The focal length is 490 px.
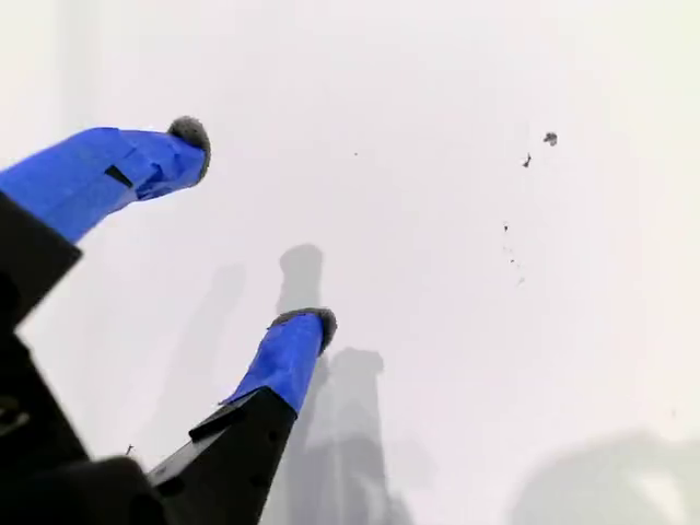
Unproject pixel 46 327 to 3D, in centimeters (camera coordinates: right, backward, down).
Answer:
(-14.0, -22.7, 3.0)

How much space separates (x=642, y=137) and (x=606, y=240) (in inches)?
1.21

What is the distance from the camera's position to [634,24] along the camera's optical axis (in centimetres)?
14.5

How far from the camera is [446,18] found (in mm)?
173

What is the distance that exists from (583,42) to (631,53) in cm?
1.4

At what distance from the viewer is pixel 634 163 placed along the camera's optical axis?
0.460 ft

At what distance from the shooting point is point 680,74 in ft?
0.455

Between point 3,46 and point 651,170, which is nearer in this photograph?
point 651,170

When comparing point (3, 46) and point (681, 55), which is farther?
point (3, 46)

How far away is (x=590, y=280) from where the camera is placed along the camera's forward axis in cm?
14.1

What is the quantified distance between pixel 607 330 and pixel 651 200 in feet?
0.124

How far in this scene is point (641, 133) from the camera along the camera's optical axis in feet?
0.461

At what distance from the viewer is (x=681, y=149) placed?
0.135 meters

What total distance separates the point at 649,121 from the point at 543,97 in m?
0.031

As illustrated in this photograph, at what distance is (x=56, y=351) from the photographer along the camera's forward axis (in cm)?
22.3

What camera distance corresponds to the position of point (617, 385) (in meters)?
0.134

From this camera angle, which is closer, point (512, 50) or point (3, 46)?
point (512, 50)

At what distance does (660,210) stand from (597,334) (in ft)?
0.123

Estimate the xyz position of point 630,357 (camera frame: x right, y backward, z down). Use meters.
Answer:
(0.074, -0.133, 0.026)

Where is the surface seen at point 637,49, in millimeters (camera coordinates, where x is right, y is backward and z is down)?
(82, -144, -62)
